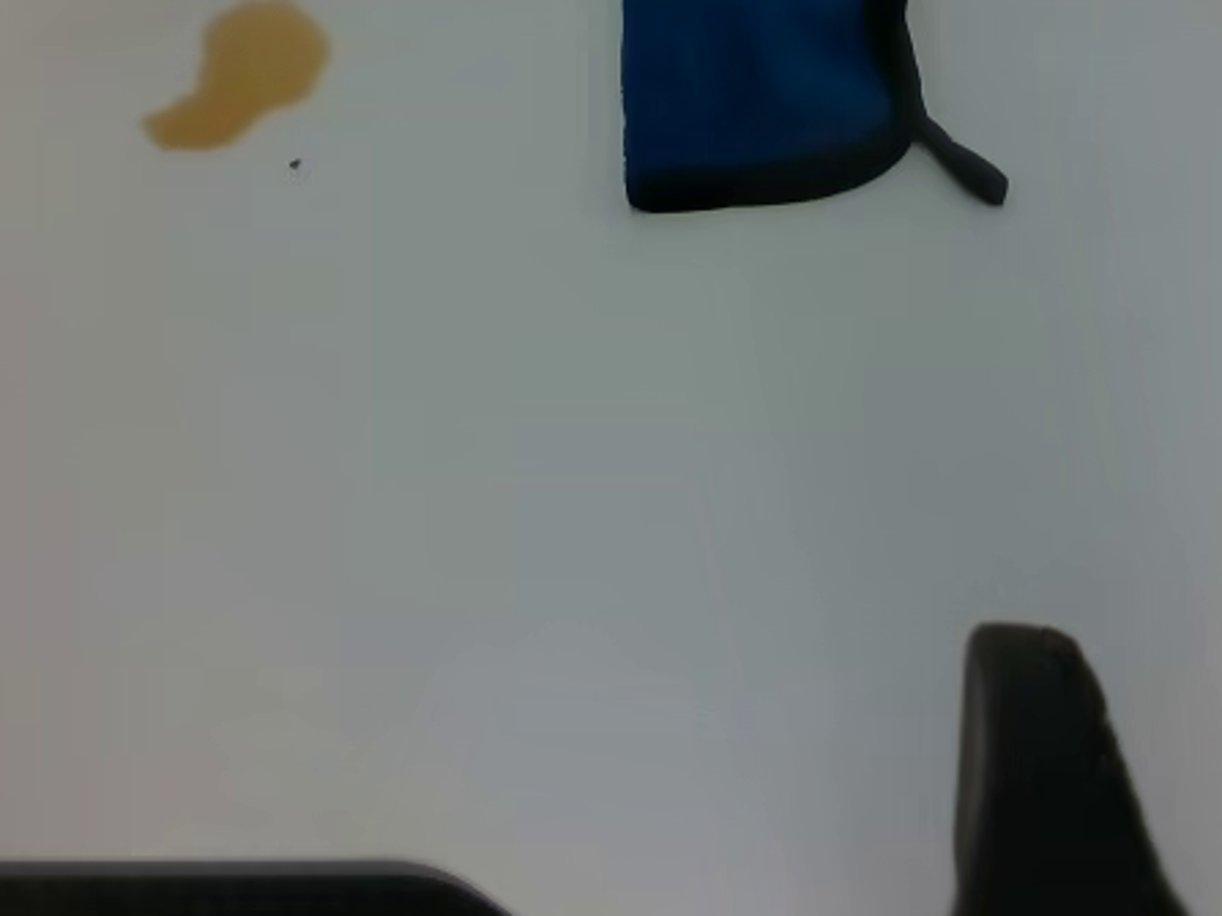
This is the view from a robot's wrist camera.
Q1. If the rag should be pushed toward the stain, do the fingers go on its right or left side in the camera image?
A1. Right

Q2. If the arm was aimed at the rag but stopped at the stain, on which side of its target did it miss, right or left?
A2. Left

